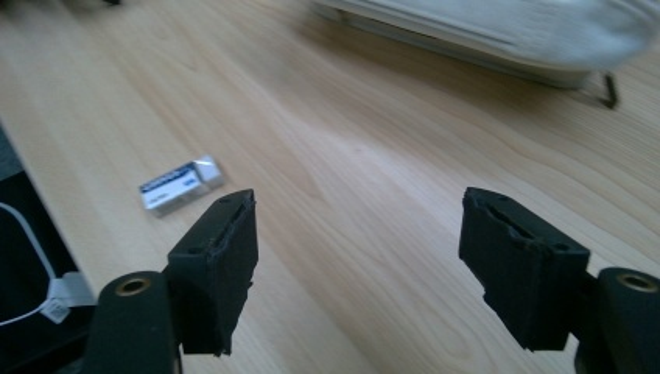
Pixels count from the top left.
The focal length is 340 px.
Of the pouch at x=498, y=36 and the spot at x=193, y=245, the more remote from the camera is the pouch at x=498, y=36.
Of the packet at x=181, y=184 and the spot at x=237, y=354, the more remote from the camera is the packet at x=181, y=184.
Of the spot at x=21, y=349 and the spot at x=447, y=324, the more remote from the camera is the spot at x=21, y=349.
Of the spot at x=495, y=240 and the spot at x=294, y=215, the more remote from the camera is the spot at x=294, y=215.
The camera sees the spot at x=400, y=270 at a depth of 174 millimetres.
